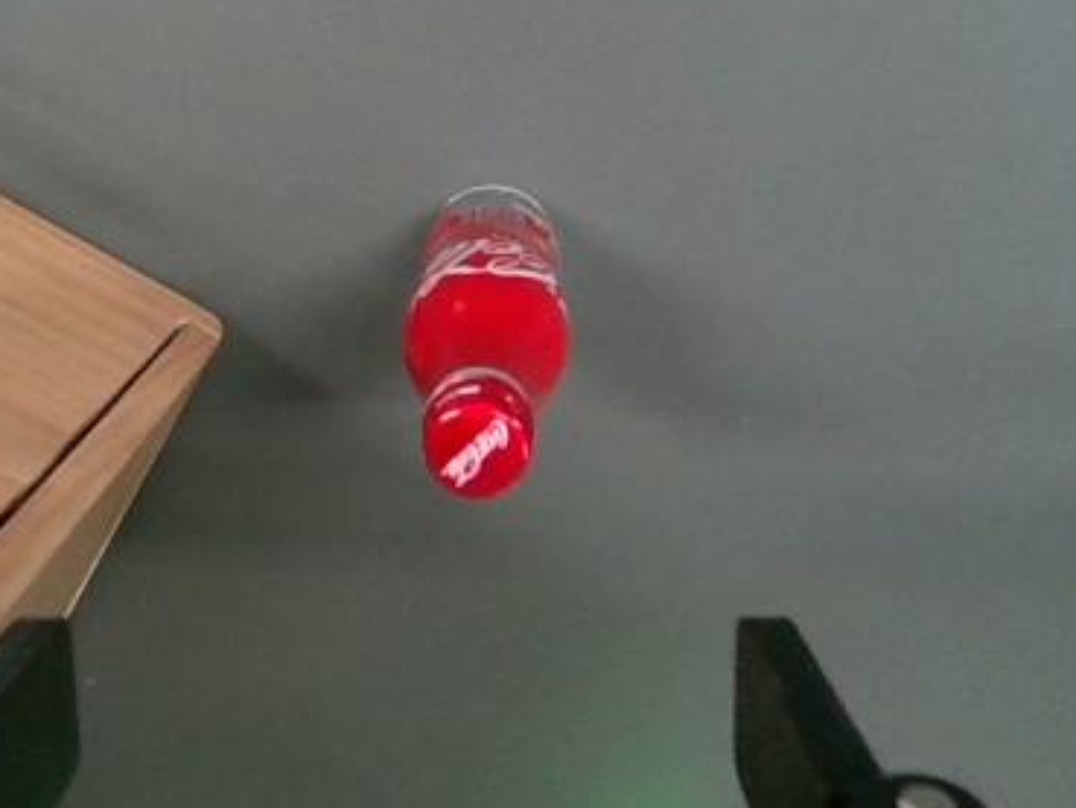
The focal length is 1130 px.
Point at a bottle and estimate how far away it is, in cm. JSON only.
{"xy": [485, 325], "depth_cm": 32.5}
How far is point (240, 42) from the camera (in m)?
0.43
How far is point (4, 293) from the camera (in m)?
0.38
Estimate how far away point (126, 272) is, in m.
0.45
